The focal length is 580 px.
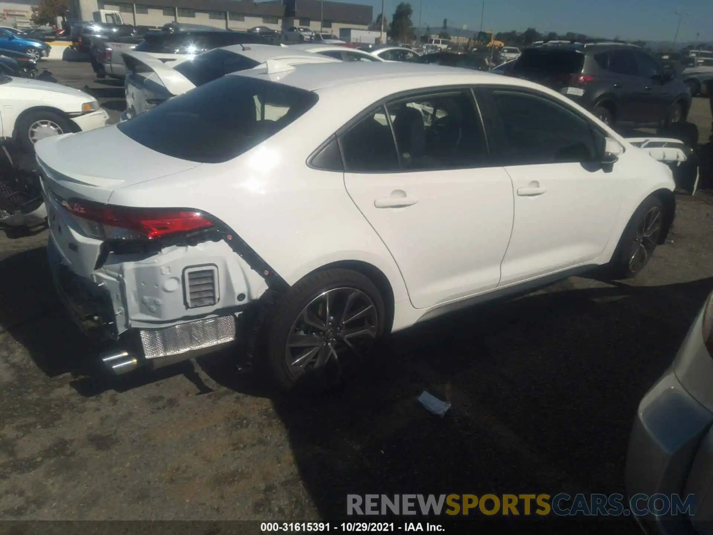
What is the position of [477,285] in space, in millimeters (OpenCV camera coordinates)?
(748, 111, 3607)

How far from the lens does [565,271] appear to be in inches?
163

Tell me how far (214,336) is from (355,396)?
92 cm

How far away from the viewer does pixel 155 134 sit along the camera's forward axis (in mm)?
3172

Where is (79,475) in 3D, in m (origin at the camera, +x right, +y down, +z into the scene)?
(-1.25, 0.94, 2.64)

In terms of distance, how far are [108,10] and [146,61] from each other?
57817 millimetres

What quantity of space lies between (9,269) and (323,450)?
323 cm

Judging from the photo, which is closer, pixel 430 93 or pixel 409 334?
pixel 430 93

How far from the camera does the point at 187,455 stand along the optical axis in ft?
9.15

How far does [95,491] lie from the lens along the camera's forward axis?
2549 millimetres

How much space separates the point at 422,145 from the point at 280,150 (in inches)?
35.6

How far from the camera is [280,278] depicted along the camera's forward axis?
9.00ft

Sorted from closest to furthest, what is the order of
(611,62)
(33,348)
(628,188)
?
(33,348) → (628,188) → (611,62)

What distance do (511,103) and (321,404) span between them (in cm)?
216

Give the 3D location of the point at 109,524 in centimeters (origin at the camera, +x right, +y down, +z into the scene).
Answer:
(-101, 105, 239)

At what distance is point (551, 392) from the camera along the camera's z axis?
134 inches

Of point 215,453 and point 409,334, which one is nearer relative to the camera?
point 215,453

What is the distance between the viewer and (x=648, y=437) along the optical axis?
1881 mm

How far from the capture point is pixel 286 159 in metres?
2.79

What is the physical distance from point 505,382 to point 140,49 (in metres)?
11.2

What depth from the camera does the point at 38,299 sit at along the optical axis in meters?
4.13

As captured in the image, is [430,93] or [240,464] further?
[430,93]

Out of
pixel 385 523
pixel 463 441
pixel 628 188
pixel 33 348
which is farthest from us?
pixel 628 188
